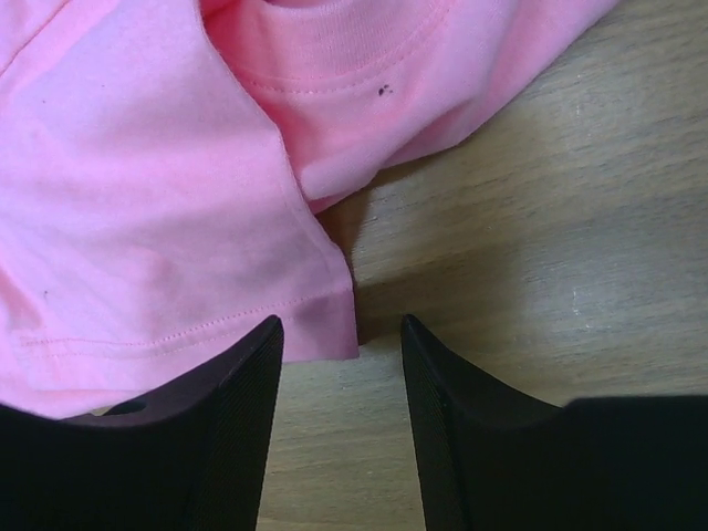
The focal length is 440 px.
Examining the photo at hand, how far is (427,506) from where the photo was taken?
0.323ft

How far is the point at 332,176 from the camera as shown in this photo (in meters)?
0.12

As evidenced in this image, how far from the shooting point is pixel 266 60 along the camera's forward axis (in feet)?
0.39

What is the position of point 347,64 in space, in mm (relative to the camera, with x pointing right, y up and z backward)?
(-2, 54, -114)

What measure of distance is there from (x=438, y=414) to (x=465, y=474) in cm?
2.0

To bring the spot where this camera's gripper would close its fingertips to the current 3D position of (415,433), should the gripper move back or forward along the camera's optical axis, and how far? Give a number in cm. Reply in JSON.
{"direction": "back", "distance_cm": 3.3}

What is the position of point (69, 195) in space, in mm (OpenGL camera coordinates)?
(-94, 24, -141)

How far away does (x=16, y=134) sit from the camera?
14.4 cm

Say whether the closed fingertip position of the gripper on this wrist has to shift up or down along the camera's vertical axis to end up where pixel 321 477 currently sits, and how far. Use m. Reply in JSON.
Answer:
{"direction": "down", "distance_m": 0.067}

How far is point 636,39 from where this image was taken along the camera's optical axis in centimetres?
11.5

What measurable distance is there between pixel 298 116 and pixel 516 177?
0.221 ft

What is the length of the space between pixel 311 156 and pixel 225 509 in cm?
8.9

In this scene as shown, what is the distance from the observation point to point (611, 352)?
135 millimetres

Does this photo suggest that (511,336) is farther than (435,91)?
Yes

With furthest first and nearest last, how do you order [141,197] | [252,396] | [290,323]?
[290,323], [141,197], [252,396]

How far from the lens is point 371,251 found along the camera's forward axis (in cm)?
15.1

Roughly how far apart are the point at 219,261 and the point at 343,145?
0.06m

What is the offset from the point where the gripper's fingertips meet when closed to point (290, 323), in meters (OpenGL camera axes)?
(-0.019, -0.001, -0.012)

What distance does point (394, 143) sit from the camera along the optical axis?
11.8 cm

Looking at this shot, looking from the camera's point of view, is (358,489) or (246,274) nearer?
(246,274)

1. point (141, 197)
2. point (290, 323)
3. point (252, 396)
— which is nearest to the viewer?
point (252, 396)

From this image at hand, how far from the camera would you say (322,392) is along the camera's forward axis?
0.17 metres

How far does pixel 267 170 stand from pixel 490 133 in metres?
0.07

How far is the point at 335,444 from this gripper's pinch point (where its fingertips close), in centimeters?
5.7

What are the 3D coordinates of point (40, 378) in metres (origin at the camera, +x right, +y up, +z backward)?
(-0.140, -0.049, -0.190)
